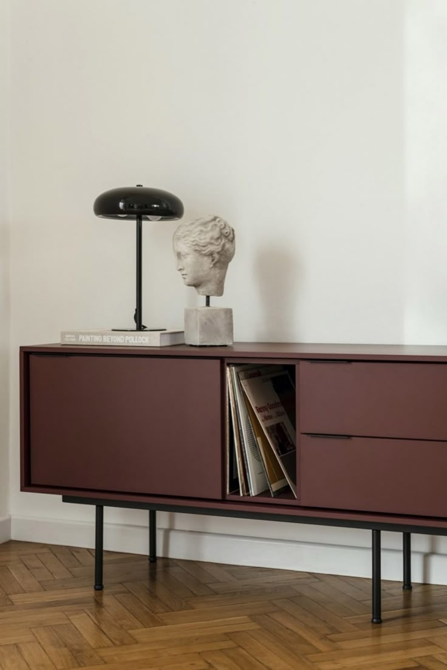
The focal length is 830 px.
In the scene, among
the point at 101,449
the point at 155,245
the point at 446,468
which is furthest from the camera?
the point at 155,245

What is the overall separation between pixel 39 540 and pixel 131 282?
108 centimetres

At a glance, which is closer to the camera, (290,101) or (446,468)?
(446,468)

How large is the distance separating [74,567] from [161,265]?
1.12 m

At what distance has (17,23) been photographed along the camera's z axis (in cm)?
321

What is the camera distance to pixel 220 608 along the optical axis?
2475mm

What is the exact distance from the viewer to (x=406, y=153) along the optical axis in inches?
106

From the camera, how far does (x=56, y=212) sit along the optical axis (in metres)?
3.20

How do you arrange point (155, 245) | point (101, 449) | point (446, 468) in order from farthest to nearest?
point (155, 245) → point (101, 449) → point (446, 468)

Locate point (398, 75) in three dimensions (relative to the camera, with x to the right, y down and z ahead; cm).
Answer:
(57, -84, 268)

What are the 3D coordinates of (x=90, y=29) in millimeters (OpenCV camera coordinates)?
(-499, -1149, 3105)

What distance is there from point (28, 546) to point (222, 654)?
1.29 meters

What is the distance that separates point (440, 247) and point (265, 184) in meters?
0.65

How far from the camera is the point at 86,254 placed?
3.16 metres

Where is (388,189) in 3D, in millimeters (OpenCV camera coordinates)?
(541, -477, 2711)

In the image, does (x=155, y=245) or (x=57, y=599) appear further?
(x=155, y=245)

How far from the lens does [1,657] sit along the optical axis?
84.1 inches

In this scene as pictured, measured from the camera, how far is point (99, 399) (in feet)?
8.35

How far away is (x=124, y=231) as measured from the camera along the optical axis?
3.10 meters

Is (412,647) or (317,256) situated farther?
(317,256)

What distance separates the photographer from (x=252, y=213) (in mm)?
2904

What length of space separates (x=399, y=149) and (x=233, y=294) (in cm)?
75

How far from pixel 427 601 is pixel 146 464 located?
95cm
